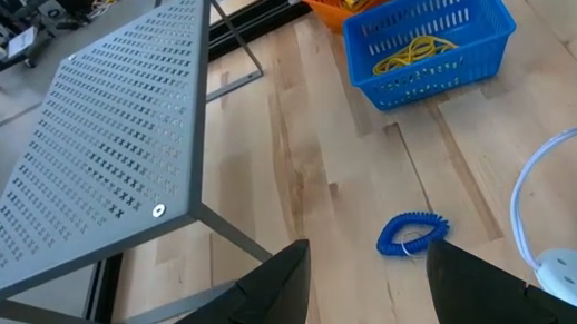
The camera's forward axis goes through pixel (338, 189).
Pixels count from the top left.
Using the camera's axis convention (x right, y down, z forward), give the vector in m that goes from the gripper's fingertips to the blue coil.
(0.034, 0.031, 0.194)
